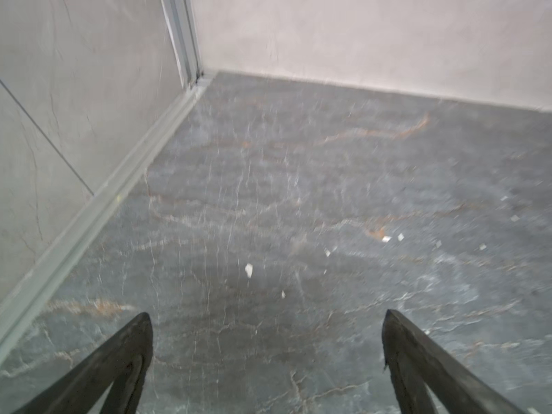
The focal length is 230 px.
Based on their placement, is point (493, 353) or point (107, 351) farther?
point (493, 353)

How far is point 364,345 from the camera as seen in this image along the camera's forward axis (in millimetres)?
173

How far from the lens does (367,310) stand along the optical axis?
7.35 inches

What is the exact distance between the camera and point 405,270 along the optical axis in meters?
0.206

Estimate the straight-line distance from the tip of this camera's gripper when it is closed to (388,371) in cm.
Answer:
12.0

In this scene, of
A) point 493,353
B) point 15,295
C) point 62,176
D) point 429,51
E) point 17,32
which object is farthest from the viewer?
point 429,51

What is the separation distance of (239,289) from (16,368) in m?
0.157

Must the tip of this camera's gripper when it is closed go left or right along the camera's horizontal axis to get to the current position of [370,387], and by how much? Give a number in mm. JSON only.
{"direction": "right", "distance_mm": 66}

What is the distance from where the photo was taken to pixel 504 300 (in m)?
0.194

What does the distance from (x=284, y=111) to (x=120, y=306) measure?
11.82 inches

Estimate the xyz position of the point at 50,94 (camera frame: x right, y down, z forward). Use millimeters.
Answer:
(-234, -109, 227)

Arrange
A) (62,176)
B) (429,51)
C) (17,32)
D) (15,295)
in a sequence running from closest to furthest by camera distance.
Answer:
(17,32) < (15,295) < (62,176) < (429,51)

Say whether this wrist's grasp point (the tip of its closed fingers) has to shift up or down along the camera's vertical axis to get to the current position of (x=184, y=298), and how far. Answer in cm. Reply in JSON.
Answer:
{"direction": "down", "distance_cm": 2.2}

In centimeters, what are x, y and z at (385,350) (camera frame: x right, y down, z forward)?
(4.4, 5.4, 9.8)

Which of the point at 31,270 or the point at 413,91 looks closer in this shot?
the point at 31,270

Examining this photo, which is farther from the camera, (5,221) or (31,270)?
(31,270)

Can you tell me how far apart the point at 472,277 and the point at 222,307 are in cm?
21.0

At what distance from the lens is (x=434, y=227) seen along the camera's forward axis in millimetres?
233

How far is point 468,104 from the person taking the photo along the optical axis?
0.365 meters

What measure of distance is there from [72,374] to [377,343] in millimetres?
177

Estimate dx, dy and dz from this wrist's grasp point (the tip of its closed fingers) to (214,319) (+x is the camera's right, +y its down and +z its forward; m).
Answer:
(-0.044, 0.033, 0.083)

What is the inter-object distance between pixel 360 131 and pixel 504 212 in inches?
6.80

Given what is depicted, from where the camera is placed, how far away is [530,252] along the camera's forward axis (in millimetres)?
220

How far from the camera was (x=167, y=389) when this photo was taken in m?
0.154

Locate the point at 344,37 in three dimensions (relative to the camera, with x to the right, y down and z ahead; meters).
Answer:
(0.110, -0.256, 0.369)

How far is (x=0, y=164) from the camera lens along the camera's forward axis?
0.199 metres
